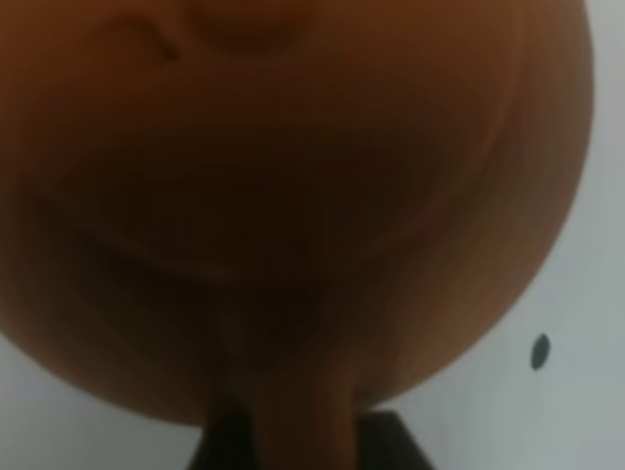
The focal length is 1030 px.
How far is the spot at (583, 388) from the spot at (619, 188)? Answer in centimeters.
6.1 centimeters

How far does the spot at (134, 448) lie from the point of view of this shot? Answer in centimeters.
21.9 centimeters

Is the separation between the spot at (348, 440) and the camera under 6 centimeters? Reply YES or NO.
NO

